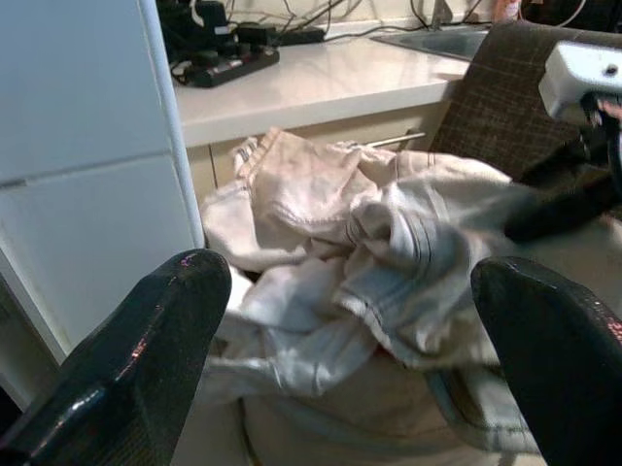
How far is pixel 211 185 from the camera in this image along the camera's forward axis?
55.9 centimetres

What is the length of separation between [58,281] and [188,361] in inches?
10.33

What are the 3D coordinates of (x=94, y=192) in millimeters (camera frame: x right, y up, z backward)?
(-151, 28, -268)

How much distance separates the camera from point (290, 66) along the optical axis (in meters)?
0.778

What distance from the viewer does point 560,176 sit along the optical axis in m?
0.265

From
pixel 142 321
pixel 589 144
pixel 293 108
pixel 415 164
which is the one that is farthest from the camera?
pixel 293 108

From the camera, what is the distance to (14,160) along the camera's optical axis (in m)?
0.233

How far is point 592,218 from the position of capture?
0.783 ft

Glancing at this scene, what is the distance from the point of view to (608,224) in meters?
0.242

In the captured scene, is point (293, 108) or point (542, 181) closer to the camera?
point (542, 181)

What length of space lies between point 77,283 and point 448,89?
63.7cm

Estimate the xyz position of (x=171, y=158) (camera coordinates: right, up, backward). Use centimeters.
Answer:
(-10.4, 5.4, -28.5)

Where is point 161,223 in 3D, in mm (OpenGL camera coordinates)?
(-118, 7, -304)

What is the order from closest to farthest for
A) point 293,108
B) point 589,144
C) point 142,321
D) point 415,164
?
point 142,321 → point 589,144 → point 415,164 → point 293,108

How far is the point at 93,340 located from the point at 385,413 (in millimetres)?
277

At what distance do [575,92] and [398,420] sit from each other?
25.1 centimetres

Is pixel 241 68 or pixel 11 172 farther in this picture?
pixel 241 68

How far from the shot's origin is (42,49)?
21.5cm

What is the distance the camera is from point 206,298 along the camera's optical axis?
0.088m

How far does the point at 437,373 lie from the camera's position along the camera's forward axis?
0.241 meters

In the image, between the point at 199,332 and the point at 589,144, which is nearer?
the point at 199,332

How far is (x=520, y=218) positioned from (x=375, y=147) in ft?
1.477

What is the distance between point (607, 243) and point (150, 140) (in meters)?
0.306
